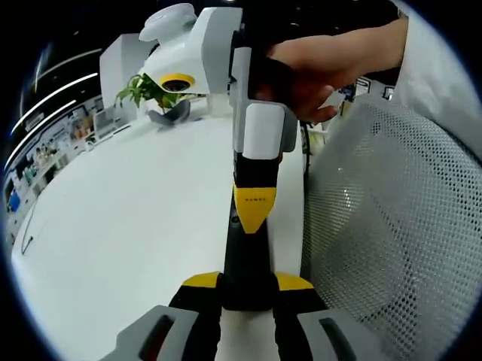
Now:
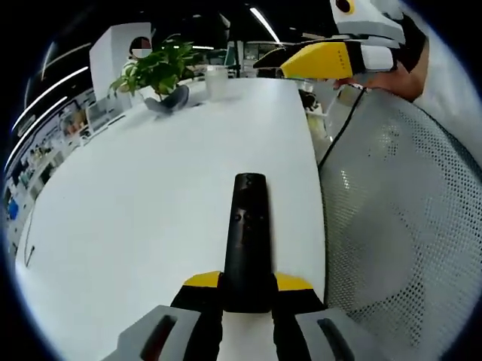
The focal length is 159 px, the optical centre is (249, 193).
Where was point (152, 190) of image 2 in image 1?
[147, 195]
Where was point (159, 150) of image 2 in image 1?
[158, 160]
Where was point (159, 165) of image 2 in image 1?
[156, 174]
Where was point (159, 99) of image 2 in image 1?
[162, 112]
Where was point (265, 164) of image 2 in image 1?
hidden
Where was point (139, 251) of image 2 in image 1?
[129, 248]
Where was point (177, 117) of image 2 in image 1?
[179, 130]
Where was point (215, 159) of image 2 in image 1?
[208, 170]
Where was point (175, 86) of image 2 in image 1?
[177, 101]
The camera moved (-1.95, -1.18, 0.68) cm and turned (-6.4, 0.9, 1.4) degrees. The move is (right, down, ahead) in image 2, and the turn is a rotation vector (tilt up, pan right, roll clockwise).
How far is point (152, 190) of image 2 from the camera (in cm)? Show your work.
Same point in image 1: (147, 195)
Lens distortion: too large to triangulate
Estimated depth ≈ 19.8 cm
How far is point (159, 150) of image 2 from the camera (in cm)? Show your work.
Same point in image 1: (158, 160)
Lens distortion: too large to triangulate
Estimated depth ≈ 27.6 cm
